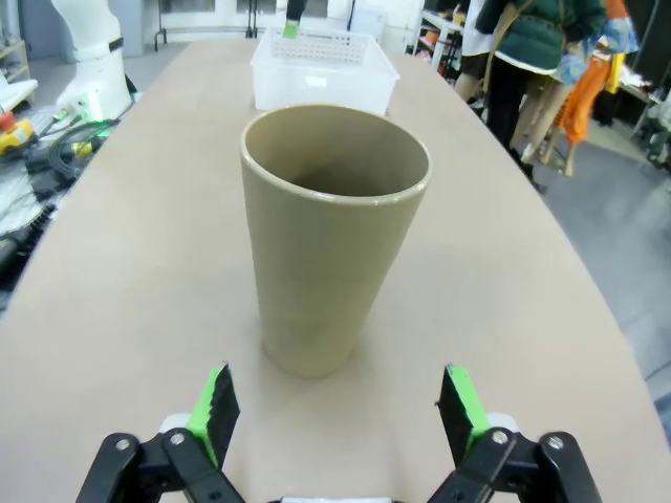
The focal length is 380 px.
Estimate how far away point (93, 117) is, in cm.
65.9
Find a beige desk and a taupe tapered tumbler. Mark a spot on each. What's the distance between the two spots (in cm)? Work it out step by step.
Beige desk: pixel (137, 241), depth ≈ 31.4 cm
Taupe tapered tumbler: pixel (332, 241), depth ≈ 14.9 cm
Offset across the image ≈ 18.0 cm
Depth offset = 31.4 − 14.9 = 16.5 cm
Straight-line distance = √(offset across the image² + depth offset²) = √(18.0² + 16.5²) = 24.4 cm
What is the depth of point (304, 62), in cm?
70.3
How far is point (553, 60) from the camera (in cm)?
142.7
